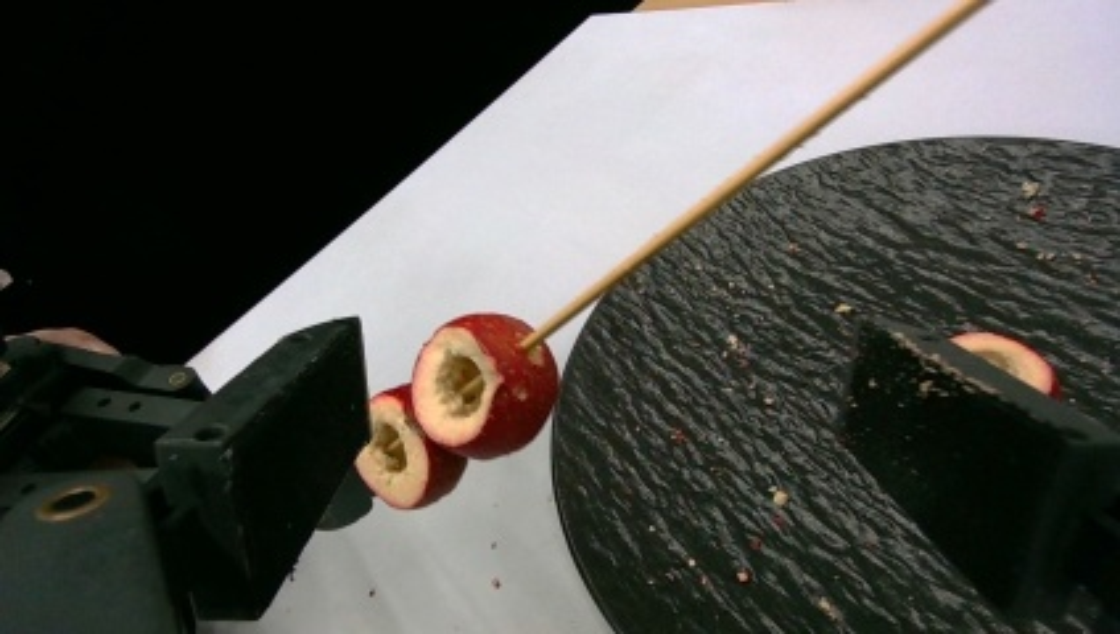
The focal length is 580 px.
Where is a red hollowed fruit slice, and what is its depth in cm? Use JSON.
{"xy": [455, 384], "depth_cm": 12.0}
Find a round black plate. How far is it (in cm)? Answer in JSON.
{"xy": [944, 233], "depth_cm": 19.3}
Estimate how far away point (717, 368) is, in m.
0.204
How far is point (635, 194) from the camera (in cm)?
31.7
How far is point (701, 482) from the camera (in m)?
0.179
